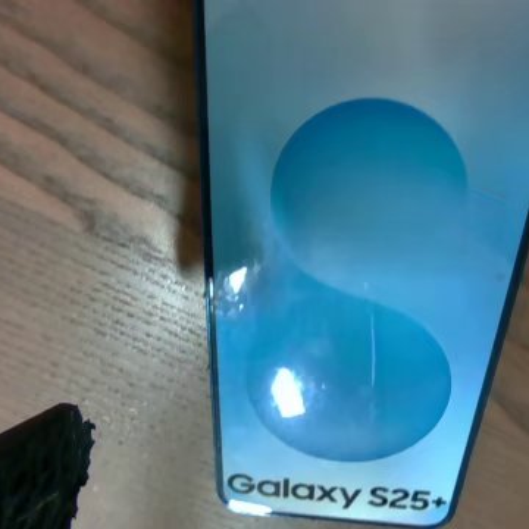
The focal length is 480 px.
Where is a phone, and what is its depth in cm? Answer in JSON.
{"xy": [384, 102], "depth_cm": 9.6}
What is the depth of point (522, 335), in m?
0.130
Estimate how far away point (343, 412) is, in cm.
13.3
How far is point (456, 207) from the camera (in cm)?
10.5
